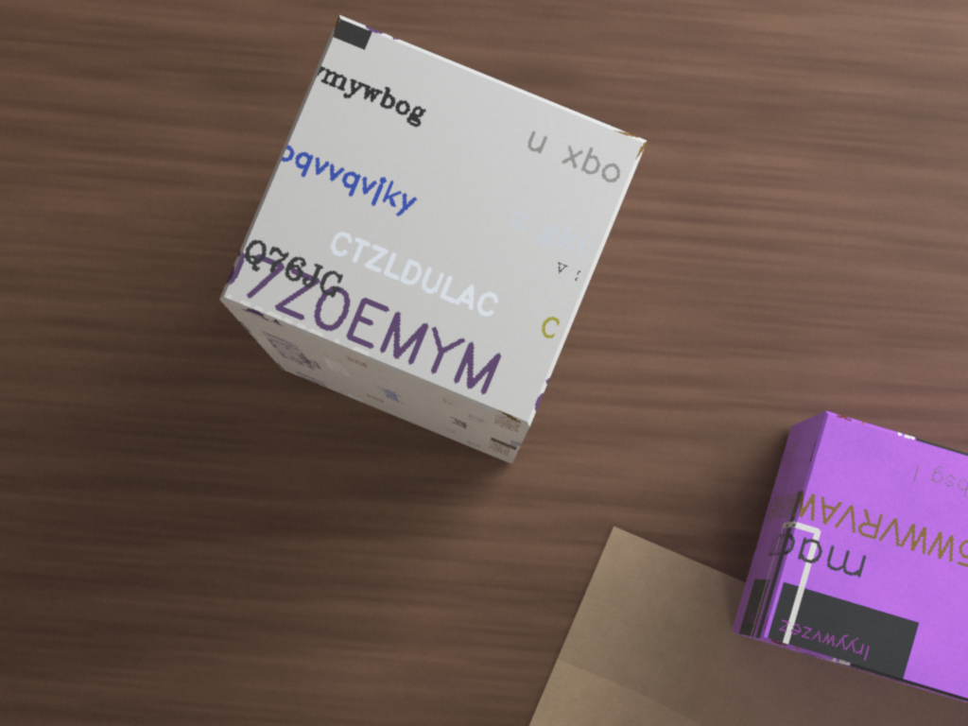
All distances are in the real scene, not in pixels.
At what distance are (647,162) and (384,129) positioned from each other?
0.223 metres

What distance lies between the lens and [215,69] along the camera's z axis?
80.6cm

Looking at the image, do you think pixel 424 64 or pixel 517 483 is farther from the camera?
pixel 517 483

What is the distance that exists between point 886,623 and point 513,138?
0.648 ft

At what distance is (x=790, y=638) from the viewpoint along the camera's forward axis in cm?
71.7

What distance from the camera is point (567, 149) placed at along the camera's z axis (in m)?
0.593

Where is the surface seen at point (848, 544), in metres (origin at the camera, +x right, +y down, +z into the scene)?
(0.096, 0.048, 0.719)

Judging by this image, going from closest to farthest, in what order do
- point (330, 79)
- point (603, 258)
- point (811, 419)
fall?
point (330, 79) → point (811, 419) → point (603, 258)

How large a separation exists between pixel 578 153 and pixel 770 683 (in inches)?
9.88

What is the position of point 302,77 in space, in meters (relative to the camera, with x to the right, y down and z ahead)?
(-0.054, -0.085, 0.806)

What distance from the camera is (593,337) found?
0.801 metres

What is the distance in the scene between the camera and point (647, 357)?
0.800 meters

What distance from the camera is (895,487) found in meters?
0.720

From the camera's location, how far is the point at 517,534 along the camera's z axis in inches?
31.34

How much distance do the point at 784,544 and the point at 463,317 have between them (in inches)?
6.71

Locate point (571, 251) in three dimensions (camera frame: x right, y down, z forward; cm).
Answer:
(1.9, -2.4, 59.2)

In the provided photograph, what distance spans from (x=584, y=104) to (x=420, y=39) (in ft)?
0.172

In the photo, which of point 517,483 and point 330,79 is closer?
point 330,79

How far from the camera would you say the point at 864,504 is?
2.360 feet

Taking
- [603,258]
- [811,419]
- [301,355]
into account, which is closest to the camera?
[301,355]

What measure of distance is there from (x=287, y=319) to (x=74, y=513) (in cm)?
22.6

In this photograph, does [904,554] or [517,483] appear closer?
[904,554]

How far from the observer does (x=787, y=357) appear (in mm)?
801
